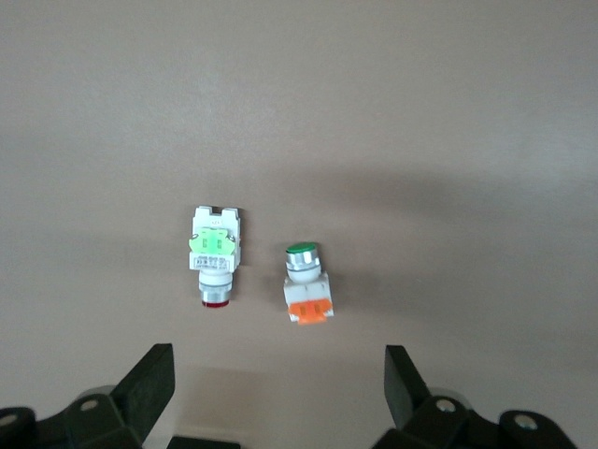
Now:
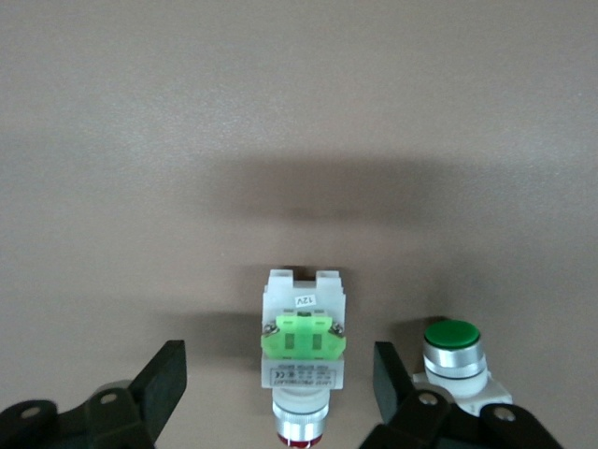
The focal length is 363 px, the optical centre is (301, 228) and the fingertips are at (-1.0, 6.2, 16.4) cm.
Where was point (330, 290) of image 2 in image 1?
[229, 217]
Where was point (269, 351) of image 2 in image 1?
[193, 248]
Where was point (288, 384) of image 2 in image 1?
[203, 268]
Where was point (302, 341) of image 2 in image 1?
[211, 243]
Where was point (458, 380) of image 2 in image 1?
[302, 271]
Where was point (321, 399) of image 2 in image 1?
[224, 279]
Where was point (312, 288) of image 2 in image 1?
[219, 215]
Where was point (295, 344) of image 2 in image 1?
[207, 244]
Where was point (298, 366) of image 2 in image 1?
[209, 257]
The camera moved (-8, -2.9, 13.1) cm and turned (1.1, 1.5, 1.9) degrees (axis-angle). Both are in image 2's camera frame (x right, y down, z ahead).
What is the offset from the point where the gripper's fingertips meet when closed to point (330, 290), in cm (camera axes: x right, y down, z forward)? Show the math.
Match in image 1: (229, 217)
Lens distortion: small
Without the rotation = (229, 217) rotated by (-1.1, -1.5, -1.9) degrees = (219, 226)
Parallax in x = 219 - 330 = -111 px
Pixels from centre = 219 - 301 = -82 px
Depth = (focal length · move right - pixels from centre · move ahead) / parallax = (363 · (-8) - (-82) · 13.1) / (-111) = (-2904 - (-1074.2)) / (-111) = -1829.8 / (-111) = 16.5 cm
Right of the camera = (x - centre x) · depth / focal length = (330 - 301) · 16.5 / 363 = 1.3 cm
Down from the camera = (y - centre y) · depth / focal length = (290 - 228) · 16.5 / 363 = 2.8 cm
From the fingertips = (right, down, depth) - fingertips = (1.3, 2.8, 16.5) - (-1.0, 6.2, 16.4) = (2.3, -3.4, 0.1) cm
Would the fingertips close on that exact spot? no
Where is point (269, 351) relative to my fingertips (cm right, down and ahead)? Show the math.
Match in image 1: (193, 248)
Lens distortion: small
Without the rotation = (193, 248) rotated by (-1.1, -1.5, -1.9) degrees = (183, 259)
Parallax in y = 259 - 351 = -92 px
Pixels from centre = 259 - 228 = 31 px
Depth = (focal length · move down - pixels from centre · move ahead) / parallax = (363 · (-2.9) - 31 · 13.1) / (-92) = (-1052.7 - 406.1) / (-92) = -1458.8 / (-92) = 15.9 cm
Right of the camera = (x - centre x) · depth / focal length = (269 - 301) · 15.9 / 363 = -1.4 cm
Down from the camera = (y - centre y) · depth / focal length = (351 - 228) · 15.9 / 363 = 5.4 cm
From the fingertips = (right, down, depth) - fingertips = (-1.4, 5.4, 15.9) - (-1.0, 6.2, 16.4) = (-0.4, -0.8, -0.5) cm
Would the fingertips close on that exact spot? yes
